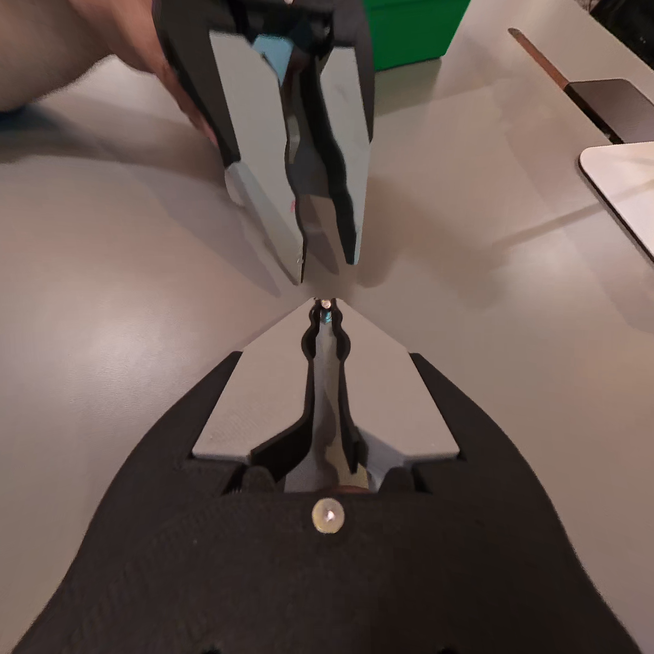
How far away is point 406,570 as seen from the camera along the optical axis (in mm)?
43

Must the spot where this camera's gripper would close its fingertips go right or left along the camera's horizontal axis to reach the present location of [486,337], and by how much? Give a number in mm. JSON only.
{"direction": "right", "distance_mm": 109}

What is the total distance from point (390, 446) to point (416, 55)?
1.321 ft

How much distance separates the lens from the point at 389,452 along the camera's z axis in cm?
6.5

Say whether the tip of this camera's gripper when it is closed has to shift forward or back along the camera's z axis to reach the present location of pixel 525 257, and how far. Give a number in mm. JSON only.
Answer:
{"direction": "forward", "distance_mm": 66}

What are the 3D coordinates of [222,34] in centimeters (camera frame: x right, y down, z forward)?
(-3.9, -10.9, 10.2)

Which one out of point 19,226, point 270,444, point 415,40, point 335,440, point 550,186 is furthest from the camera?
point 415,40

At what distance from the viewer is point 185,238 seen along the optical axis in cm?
19.0

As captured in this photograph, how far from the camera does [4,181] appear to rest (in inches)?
7.46

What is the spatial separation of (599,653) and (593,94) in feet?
1.69

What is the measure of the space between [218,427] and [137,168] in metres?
0.23

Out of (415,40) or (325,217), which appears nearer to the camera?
(325,217)

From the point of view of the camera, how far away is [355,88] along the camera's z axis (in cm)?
13.7

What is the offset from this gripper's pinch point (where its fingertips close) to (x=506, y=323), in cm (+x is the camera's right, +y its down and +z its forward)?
(12.7, 1.2, 4.1)

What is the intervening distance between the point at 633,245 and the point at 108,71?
485 millimetres

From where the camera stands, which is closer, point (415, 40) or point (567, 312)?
point (567, 312)

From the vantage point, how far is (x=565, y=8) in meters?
0.41

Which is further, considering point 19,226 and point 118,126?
point 118,126

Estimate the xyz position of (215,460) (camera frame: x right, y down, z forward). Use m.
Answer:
(-0.026, 0.031, 0.063)

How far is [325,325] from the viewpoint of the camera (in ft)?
0.58

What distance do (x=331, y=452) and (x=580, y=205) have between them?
306 millimetres

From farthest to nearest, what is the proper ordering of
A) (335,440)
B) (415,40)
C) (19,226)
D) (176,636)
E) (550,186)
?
(415,40), (550,186), (19,226), (335,440), (176,636)

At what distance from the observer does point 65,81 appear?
18.6cm

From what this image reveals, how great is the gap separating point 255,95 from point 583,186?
312 millimetres

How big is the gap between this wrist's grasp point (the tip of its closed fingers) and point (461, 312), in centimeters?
10.3

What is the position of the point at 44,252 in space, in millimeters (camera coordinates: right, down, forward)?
(-179, -47, 174)

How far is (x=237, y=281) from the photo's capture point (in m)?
0.18
